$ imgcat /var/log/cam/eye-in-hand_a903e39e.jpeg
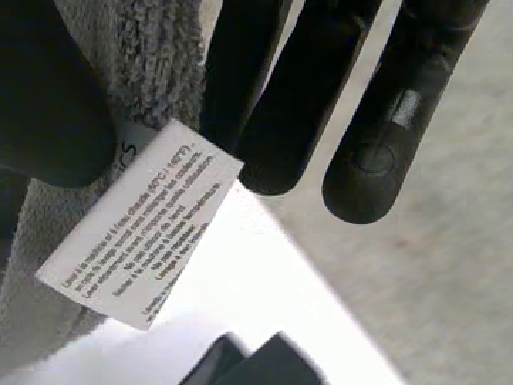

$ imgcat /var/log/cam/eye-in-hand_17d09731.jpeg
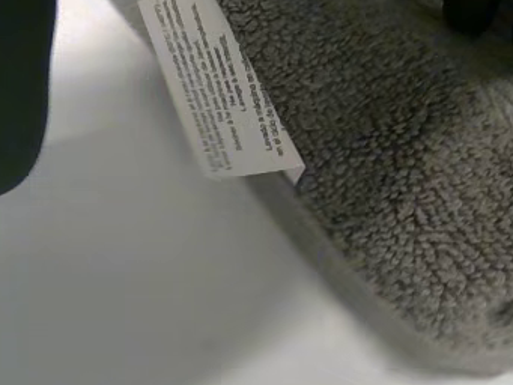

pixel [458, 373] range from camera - 0.16 metres
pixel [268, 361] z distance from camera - 0.14 metres
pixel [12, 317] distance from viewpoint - 0.12 metres
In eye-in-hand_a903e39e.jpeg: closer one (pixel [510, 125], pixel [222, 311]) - pixel [222, 311]
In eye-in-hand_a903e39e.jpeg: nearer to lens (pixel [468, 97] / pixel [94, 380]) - pixel [94, 380]
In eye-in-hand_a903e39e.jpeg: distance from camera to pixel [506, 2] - 0.59 metres
